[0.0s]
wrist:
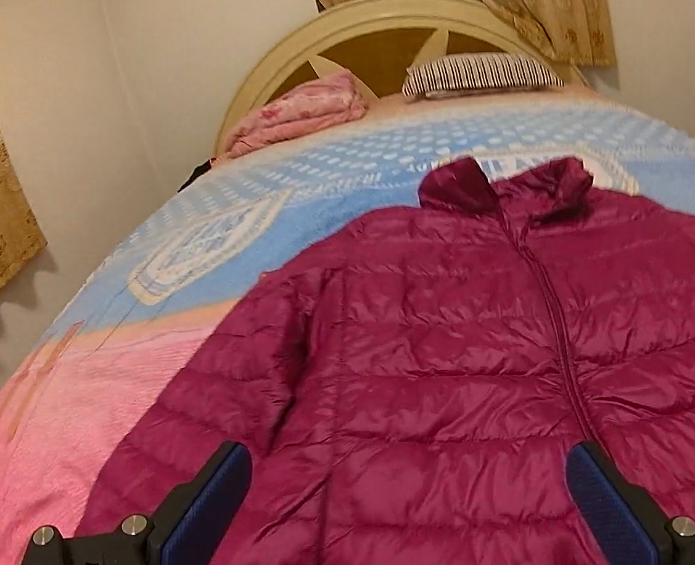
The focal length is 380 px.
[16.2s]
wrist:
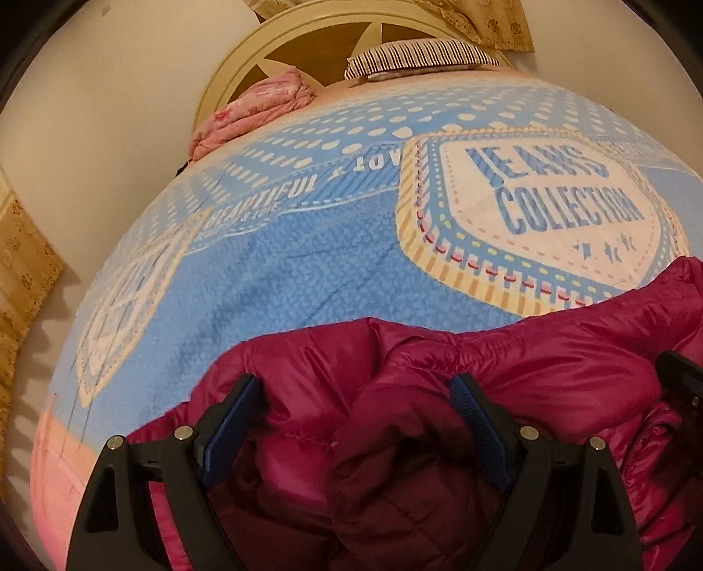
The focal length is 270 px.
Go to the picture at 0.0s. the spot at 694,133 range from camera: 131.6 cm
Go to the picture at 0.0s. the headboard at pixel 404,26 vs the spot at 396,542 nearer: the spot at 396,542
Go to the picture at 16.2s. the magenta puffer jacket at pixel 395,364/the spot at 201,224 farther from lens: the spot at 201,224
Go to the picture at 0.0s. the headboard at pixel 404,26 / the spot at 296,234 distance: 148.9 cm
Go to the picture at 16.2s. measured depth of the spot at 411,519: 6.0 cm
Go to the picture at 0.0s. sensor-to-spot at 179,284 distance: 55.3 cm
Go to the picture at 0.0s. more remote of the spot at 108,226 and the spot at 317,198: the spot at 108,226
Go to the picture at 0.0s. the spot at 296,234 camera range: 55.1 cm
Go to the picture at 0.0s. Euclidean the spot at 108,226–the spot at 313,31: 141.6 cm
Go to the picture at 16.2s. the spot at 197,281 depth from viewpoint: 23.8 cm
